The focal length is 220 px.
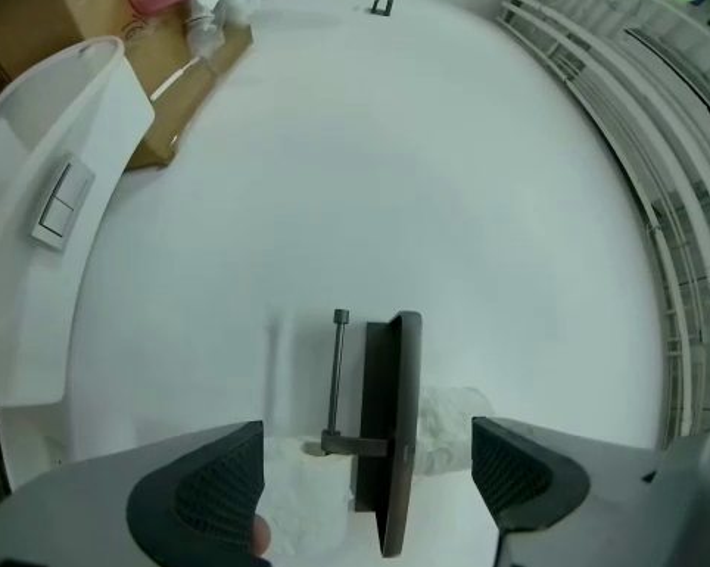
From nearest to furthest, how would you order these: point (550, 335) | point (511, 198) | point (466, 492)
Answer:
point (466, 492) < point (550, 335) < point (511, 198)

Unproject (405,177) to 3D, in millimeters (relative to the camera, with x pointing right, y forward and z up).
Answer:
(93, 402, 202)

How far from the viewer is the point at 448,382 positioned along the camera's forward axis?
29.6 cm

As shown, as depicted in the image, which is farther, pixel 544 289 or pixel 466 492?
pixel 544 289

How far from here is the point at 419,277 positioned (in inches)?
13.39

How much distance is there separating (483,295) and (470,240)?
10.4 centimetres

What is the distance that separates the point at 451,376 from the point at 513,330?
0.157 meters

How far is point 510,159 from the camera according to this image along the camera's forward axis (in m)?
0.493

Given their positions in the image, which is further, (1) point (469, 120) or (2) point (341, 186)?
(1) point (469, 120)

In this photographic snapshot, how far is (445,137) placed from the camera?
465 millimetres

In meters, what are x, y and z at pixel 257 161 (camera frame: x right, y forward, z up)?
(-0.181, 0.380, 0.230)

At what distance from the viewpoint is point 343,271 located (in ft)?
1.077

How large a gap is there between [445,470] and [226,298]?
36.0 cm

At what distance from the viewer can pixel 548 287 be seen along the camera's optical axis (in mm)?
384

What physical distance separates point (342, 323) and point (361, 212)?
0.688 feet

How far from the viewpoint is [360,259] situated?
0.336 meters

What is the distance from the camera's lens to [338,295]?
1.037 ft
